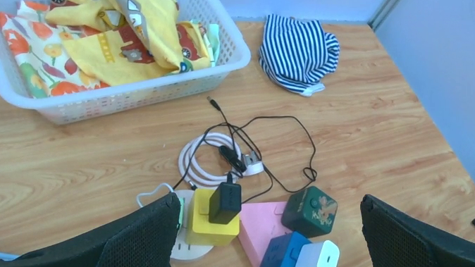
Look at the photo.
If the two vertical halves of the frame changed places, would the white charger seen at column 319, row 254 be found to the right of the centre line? No
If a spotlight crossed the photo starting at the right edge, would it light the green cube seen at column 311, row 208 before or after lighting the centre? Before
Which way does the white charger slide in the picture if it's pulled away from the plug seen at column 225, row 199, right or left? Right
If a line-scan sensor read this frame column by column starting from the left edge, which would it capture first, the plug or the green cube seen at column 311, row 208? The plug
